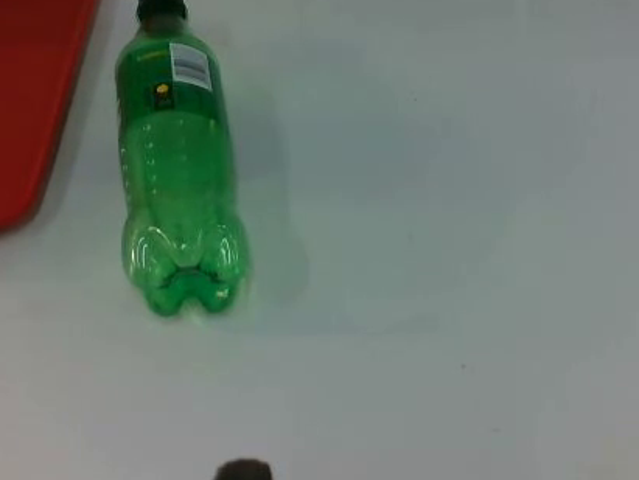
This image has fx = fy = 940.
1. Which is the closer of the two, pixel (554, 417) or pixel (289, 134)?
pixel (554, 417)
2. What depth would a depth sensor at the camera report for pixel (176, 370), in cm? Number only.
45.9
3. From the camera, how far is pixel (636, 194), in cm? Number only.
53.1
